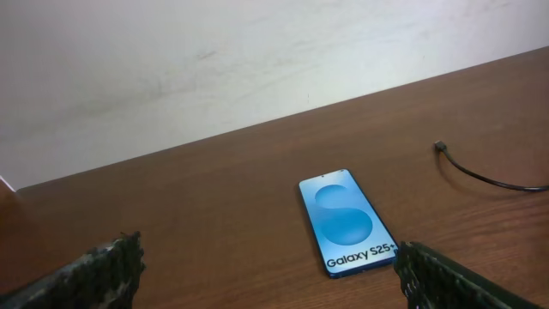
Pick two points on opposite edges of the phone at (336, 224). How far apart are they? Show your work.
Real size ≈ 7.4 cm
Opposite edges: (314, 232), (375, 213)
Apparent size = √((375 - 314)² + (232 - 213)²) = 64 px
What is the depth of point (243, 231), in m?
0.36
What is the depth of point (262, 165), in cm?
48.9
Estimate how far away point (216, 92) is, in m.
0.59
